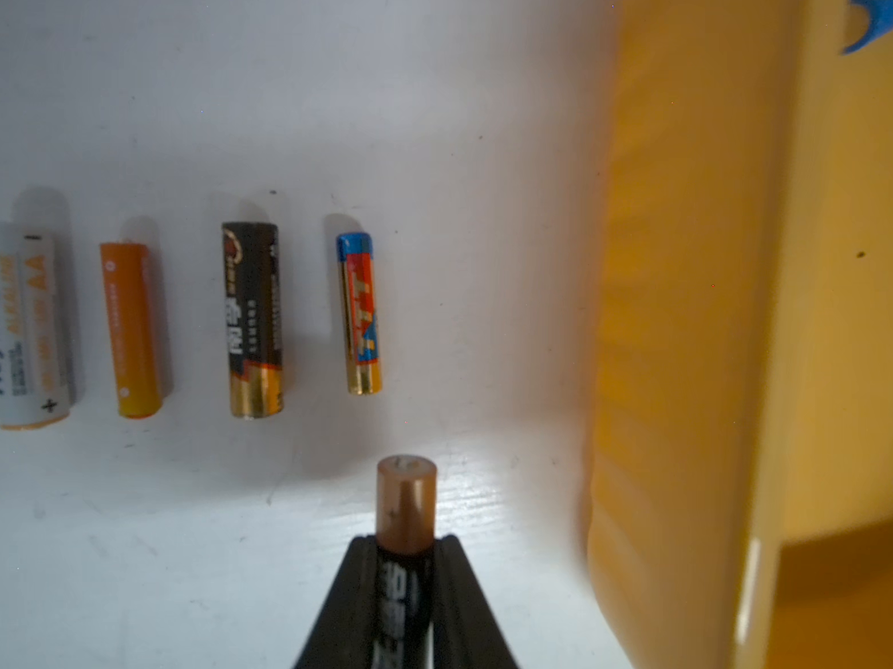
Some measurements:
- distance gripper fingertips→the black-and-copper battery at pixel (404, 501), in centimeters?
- 2.2 cm
